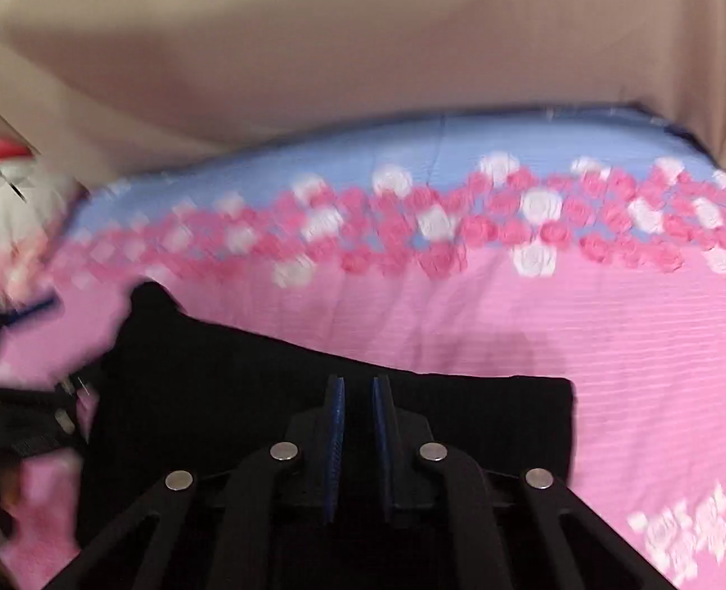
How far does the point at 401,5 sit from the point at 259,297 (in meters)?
0.271

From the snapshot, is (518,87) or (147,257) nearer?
(518,87)

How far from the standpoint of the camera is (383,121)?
372 millimetres

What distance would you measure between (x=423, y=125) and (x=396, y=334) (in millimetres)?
252

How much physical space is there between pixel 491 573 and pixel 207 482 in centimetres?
6.7

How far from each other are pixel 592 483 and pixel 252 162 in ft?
1.614

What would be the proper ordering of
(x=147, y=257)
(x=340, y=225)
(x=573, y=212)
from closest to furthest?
(x=573, y=212) → (x=340, y=225) → (x=147, y=257)

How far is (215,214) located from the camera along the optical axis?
1.274 feet

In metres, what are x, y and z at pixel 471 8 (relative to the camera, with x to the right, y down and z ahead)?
(0.083, -0.217, 0.185)

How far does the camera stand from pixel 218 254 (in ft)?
1.125

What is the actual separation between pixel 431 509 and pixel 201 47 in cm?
35.8

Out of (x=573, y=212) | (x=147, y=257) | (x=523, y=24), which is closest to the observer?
(x=523, y=24)

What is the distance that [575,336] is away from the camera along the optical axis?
201 millimetres

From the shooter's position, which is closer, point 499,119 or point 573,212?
point 573,212

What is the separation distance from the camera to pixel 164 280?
34.7cm

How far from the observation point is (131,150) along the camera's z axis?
0.437 metres

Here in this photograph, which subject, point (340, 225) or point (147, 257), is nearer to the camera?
point (340, 225)

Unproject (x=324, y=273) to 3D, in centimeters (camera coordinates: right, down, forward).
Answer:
(-3.3, -1.8, 28.8)

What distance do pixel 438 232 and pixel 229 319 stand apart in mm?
194

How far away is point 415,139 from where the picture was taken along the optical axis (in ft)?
1.145

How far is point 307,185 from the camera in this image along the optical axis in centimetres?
36.2

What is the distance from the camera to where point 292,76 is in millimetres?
275

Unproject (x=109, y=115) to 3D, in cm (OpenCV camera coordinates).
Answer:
(-37.3, -26.6, 35.5)
